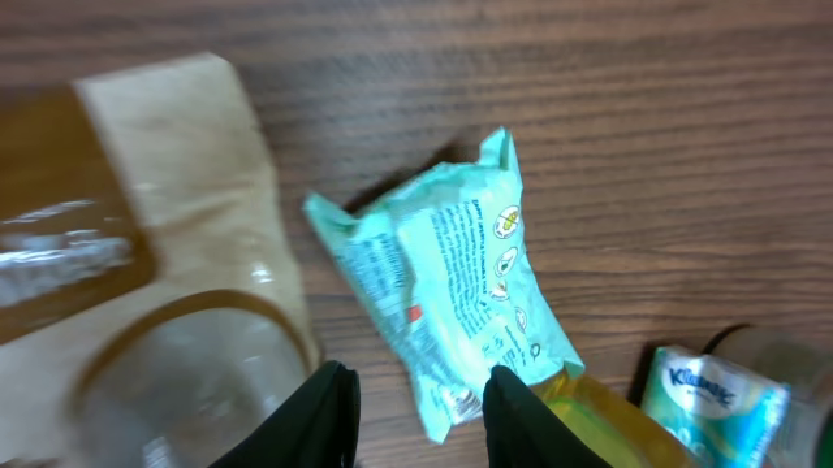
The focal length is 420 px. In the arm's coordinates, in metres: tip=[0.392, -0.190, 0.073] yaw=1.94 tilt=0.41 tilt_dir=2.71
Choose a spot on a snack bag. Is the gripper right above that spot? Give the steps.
Snack bag: pixel (430, 251)
Going straight down, the gripper lands at: (362, 297)
Offset right in the image ≈ 0.022 m
Offset up in the image ≈ 0.018 m
Image right, in the arm's axes = (cos(yaw), sin(yaw)) = (cos(1.94), sin(1.94)) = (-0.361, 0.933)
Image up, in the arm's axes = (-sin(yaw), cos(yaw)) = (-0.933, -0.361)
Move = offset right × image right + offset up × image up = 0.022 × (-0.361, 0.933) + 0.018 × (-0.933, -0.361) = (-0.025, 0.014) m
Target = tip + move = (0.392, -0.190) + (-0.025, 0.014) = (0.367, -0.176) m
Distance to move = √((-0.025)² + 0.014²) = 0.029 m
Lined up (within 0.02 m)? 0.029 ≥ 0.02, so no
